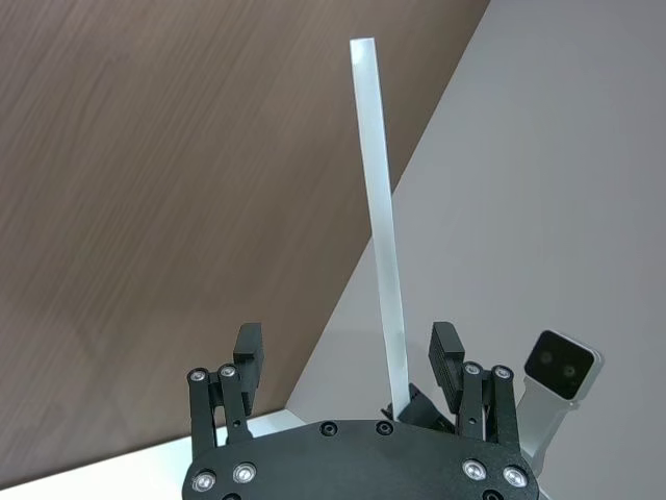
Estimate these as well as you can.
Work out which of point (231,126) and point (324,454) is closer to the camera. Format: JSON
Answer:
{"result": "point (324,454)"}
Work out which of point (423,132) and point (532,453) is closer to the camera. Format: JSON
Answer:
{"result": "point (532,453)"}
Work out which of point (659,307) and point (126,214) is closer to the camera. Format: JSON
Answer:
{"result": "point (126,214)"}
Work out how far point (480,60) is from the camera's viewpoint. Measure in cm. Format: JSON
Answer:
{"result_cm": 83.9}
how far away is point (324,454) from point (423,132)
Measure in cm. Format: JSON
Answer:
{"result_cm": 84.1}
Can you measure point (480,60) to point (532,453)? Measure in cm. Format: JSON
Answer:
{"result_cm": 77.6}
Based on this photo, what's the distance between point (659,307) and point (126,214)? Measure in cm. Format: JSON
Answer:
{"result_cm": 75.6}
